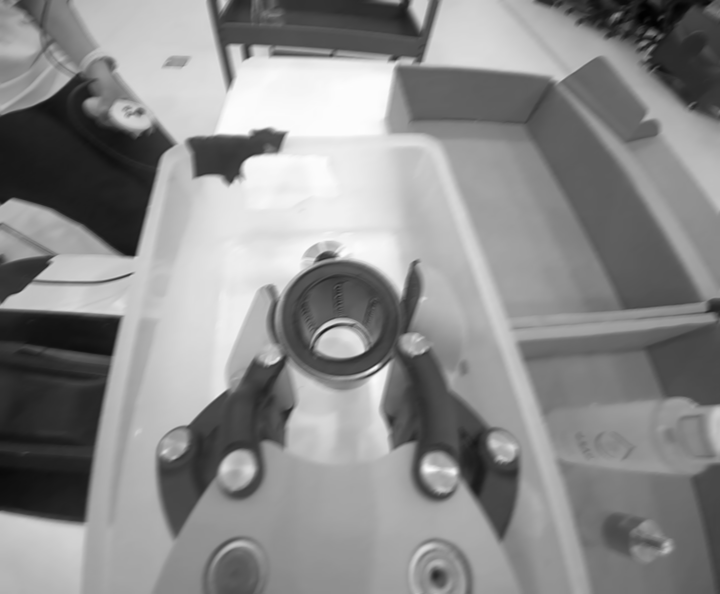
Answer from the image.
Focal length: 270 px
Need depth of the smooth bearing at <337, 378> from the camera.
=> Estimated at 9.5 cm.
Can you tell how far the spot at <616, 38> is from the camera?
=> 231.3 cm.
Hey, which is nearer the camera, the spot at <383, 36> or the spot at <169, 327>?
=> The spot at <169, 327> sits closer.
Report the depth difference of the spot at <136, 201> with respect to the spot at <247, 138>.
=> The spot at <136, 201> is farther by 35.6 cm.
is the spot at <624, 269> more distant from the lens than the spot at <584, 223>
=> Nope.
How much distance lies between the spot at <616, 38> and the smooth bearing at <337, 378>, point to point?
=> About 436.0 cm apart.
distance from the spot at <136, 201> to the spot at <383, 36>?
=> 84.4 cm
